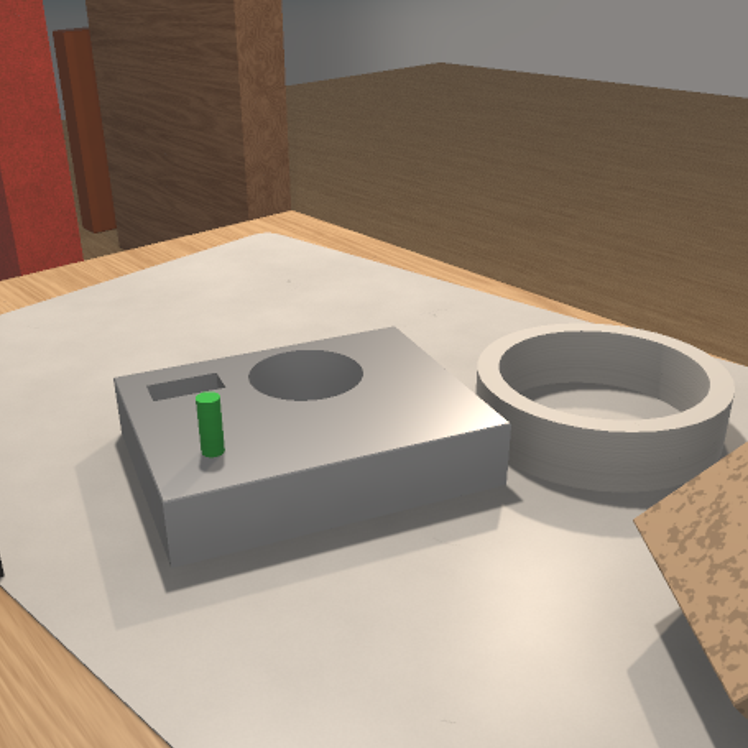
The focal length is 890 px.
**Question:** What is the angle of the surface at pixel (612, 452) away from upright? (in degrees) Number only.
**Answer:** 0

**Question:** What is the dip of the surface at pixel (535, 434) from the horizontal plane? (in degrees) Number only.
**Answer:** 90

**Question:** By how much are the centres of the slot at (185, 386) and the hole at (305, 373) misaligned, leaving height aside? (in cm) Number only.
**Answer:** 5

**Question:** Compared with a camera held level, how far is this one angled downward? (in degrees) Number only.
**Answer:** 26

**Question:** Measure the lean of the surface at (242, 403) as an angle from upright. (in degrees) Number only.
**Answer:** 90

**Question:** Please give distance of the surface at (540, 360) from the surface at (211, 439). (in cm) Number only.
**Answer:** 16

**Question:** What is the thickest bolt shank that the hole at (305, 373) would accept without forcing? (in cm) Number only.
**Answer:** 4

